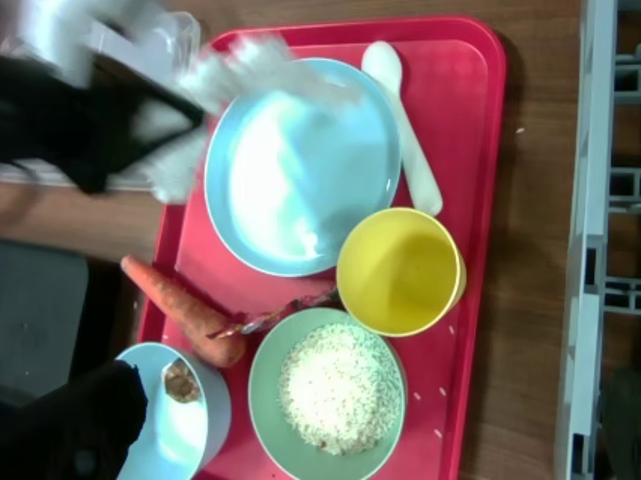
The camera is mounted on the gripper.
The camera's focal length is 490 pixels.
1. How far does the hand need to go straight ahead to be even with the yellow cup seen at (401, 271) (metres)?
Along the gripper's pointing direction, the yellow cup seen at (401, 271) lies ahead of the fingertips by 0.239 metres.
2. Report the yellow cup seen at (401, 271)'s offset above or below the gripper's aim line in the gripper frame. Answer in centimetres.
For the arm to point straight at the yellow cup seen at (401, 271), its up/down shift in the tool frame is 12.2 centimetres down.
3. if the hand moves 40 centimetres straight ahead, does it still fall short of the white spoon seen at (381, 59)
Nope
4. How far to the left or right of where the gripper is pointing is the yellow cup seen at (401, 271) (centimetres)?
To be in line with the yellow cup seen at (401, 271), the fingertips should slide 2.3 centimetres to the right.
